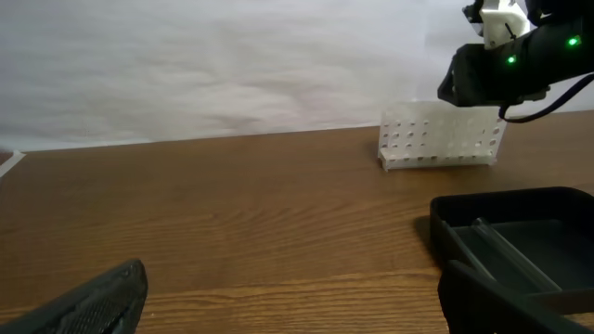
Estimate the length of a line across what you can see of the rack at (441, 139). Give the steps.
Physical span ≈ 18.8 cm
Opposite edges: (378, 137), (505, 129)
Apparent span = √((505 - 378)² + (137 - 129)²) = 127 px
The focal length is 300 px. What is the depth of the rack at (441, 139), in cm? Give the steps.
Depth = focal length · physical span / apparent span = 300 · 18.8 / 127 = 44.4 cm
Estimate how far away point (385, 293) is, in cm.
29.0
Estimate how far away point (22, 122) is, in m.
0.598
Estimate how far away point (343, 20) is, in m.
0.533
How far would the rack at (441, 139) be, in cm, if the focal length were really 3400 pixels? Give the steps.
Depth = focal length · physical span / apparent span = 3400 · 18.8 / 127 = 503.3 cm
